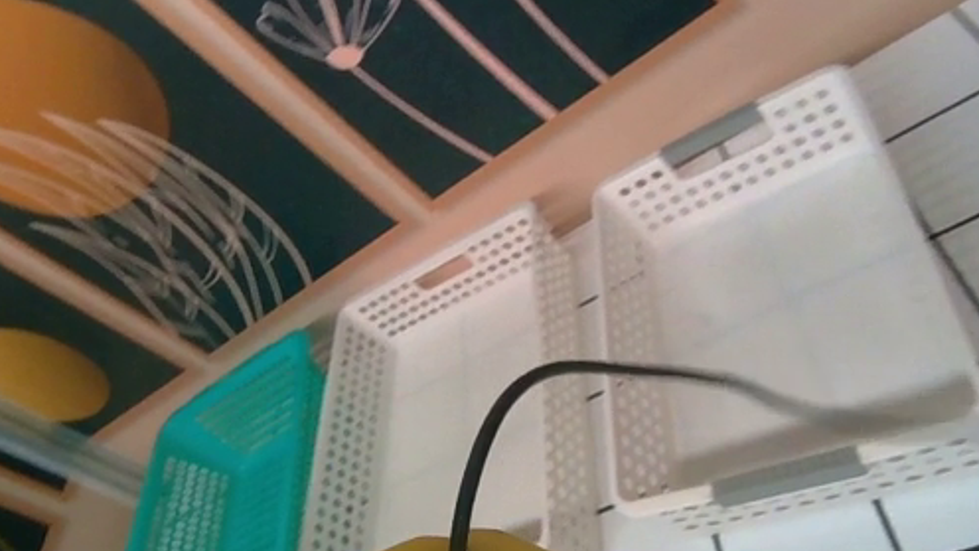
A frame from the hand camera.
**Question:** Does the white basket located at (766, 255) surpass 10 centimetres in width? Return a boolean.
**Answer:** true

